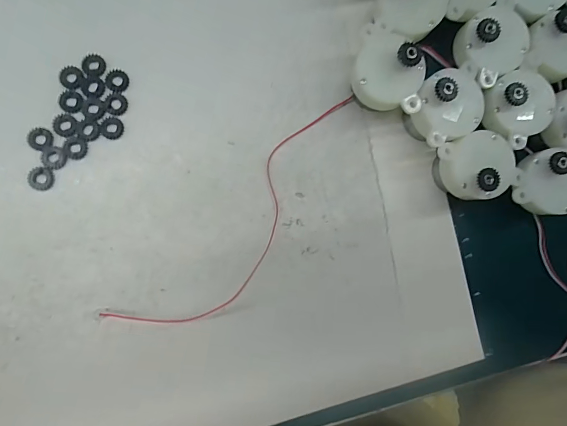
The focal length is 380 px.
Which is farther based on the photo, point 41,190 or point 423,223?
point 423,223

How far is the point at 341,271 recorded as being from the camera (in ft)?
0.621

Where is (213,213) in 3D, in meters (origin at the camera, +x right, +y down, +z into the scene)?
(-0.034, 0.000, 0.184)

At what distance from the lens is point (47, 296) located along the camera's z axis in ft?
0.561

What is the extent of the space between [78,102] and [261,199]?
97 millimetres

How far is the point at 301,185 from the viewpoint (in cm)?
19.0

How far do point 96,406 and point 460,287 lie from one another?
189mm

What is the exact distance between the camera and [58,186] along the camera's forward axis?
17.3cm

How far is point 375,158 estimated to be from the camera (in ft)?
0.642

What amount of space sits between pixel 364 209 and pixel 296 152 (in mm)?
45

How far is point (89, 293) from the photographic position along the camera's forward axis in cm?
17.3

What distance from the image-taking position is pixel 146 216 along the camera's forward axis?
0.180 meters

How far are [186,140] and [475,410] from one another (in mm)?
228

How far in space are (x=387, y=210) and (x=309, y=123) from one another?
2.36 inches

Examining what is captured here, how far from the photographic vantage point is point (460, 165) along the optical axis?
0.177 metres

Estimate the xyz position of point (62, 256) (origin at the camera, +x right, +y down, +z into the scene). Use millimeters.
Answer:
(-101, 20, 173)

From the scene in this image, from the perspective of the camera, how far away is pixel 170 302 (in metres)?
0.177

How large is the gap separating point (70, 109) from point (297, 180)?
4.40 inches

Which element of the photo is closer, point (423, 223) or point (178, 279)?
point (178, 279)

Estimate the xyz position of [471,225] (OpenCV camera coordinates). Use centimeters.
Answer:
(10.2, 0.7, 20.4)

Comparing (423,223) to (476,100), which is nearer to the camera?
(476,100)
